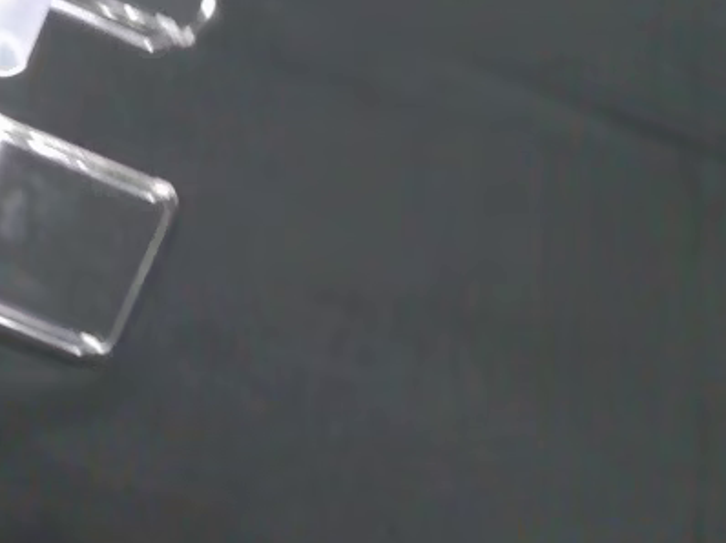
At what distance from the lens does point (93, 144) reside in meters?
0.532

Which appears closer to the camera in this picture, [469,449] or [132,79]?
[469,449]

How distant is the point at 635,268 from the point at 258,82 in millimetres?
223

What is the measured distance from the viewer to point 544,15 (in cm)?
69.2

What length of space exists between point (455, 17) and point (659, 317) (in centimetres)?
21.5

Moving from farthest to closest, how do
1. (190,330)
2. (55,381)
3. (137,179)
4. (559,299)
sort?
(559,299) → (137,179) → (190,330) → (55,381)

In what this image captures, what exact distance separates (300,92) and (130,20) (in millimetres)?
264

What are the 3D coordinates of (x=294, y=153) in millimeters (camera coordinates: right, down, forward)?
(-35, -61, 570)

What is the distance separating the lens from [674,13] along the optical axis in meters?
0.734

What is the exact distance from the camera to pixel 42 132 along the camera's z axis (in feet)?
1.728

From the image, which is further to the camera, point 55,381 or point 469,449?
point 469,449

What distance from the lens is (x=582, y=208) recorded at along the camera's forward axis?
2.018ft

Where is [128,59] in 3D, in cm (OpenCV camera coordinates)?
(-12.1, -11.0, 56.8)

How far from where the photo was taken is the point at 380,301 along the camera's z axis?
1.766ft

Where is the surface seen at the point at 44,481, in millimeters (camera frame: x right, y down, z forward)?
(-126, 84, 438)

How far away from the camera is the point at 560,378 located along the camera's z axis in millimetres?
549

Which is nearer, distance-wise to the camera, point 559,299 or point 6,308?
point 6,308

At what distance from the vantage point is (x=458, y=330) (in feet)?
1.786

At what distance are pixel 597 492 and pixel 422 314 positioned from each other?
0.374ft

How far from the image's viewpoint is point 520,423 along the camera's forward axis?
0.527 metres

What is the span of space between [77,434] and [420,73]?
0.293 metres

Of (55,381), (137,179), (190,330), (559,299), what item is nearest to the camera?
(55,381)

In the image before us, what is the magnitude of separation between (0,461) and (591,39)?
44.1cm
